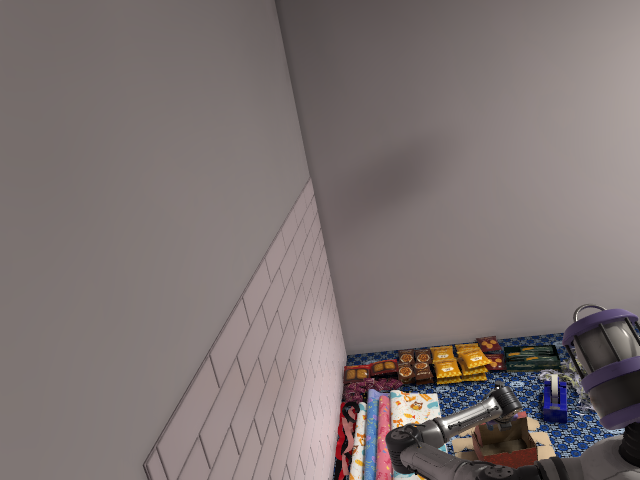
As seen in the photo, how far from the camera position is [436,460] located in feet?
3.981

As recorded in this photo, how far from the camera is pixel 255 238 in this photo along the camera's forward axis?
52.19 inches

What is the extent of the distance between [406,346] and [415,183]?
2.588 ft

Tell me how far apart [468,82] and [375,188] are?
556mm

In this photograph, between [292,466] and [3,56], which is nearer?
[3,56]

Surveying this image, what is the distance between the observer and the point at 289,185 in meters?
1.812

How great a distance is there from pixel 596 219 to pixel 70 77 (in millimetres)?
2105

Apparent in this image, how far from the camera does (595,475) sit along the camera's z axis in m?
0.984

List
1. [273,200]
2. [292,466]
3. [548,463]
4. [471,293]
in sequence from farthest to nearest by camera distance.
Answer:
[471,293] > [273,200] > [292,466] > [548,463]

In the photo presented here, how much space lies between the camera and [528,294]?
2310 mm

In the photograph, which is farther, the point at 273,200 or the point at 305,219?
the point at 305,219

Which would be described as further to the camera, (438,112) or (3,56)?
(438,112)

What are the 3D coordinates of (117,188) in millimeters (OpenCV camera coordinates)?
(-279, -71, 719)

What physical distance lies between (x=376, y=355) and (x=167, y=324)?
69.86 inches

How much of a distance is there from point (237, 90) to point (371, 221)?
1068mm

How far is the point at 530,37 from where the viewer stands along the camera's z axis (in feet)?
6.434

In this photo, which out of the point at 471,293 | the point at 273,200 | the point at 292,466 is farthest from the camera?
the point at 471,293

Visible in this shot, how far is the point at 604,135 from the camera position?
6.722 feet

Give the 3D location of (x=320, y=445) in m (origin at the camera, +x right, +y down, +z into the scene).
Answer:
(0.002, 0.666, 1.690)

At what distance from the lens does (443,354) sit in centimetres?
231.5

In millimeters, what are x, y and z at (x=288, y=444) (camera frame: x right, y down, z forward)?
(-81, 523, 1335)

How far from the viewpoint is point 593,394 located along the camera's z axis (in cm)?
97.4

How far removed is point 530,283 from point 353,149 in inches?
38.40
